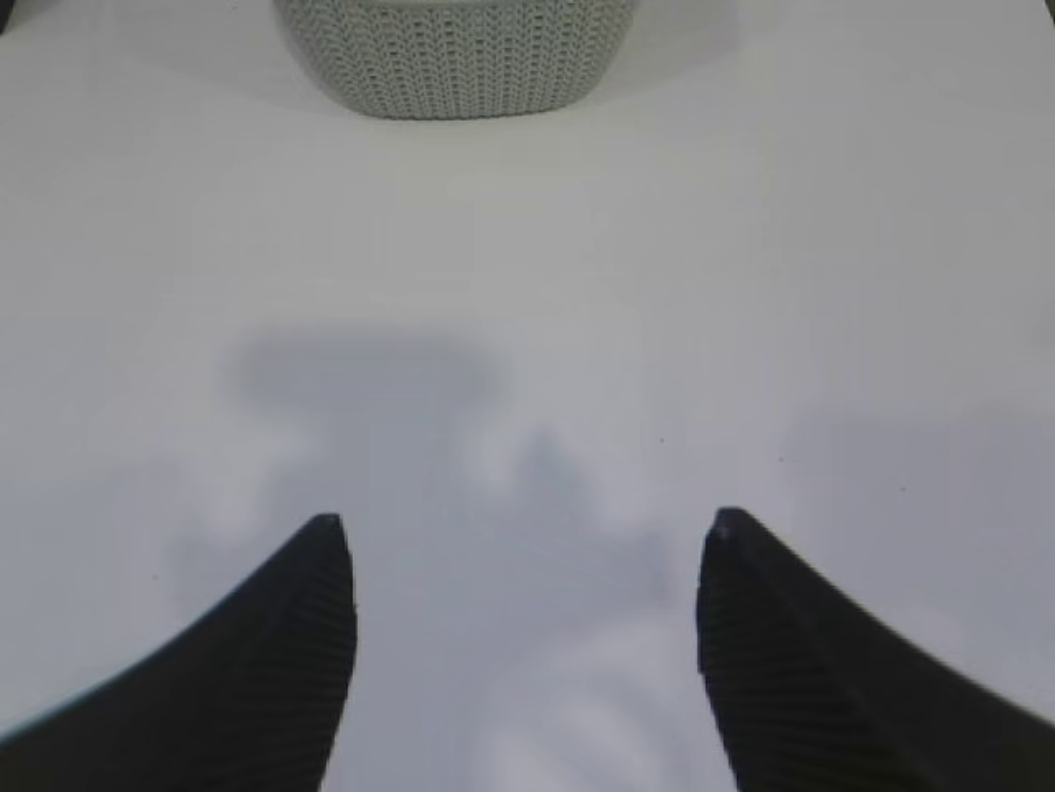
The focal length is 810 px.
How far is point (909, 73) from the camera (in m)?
0.36
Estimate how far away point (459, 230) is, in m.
0.33
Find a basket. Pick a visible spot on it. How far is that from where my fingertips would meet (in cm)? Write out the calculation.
Where the fingertips would meet: at (523, 534), depth ≈ 12.1 cm
Basket: at (464, 58), depth ≈ 30.3 cm
Ahead = object depth - fingertip depth = 30.3 - 12.1 = 18.2 cm
Right of the fingertips ≈ -2.4 cm
Down from the fingertips ≈ -13.9 cm
Total distance = sqrt(ahead^2 + right^2 + down^2) = sqrt(18.2^2 + (-2.4)^2 + (-13.9)^2) = 23.0 cm
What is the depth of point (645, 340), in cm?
30.9
